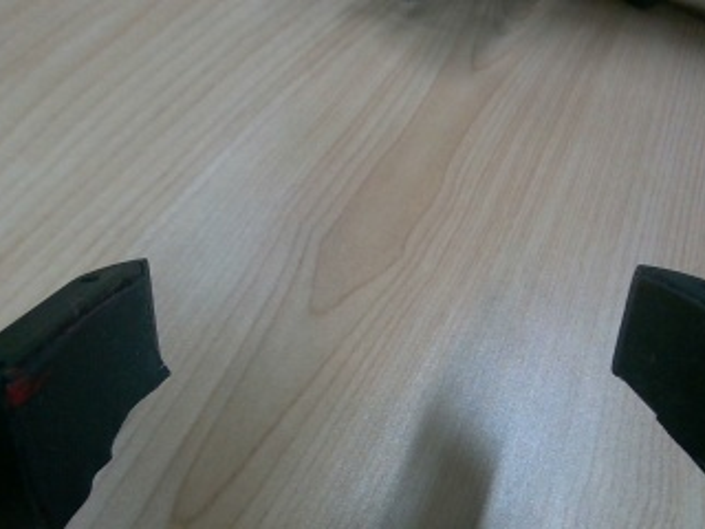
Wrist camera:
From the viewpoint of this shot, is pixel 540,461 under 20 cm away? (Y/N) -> Y
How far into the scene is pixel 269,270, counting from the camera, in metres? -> 0.136 m
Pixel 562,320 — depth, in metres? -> 0.142 m
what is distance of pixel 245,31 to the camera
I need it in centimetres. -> 18.8 cm
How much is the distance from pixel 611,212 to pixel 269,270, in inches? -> 4.7 in
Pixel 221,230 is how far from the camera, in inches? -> 5.5 in
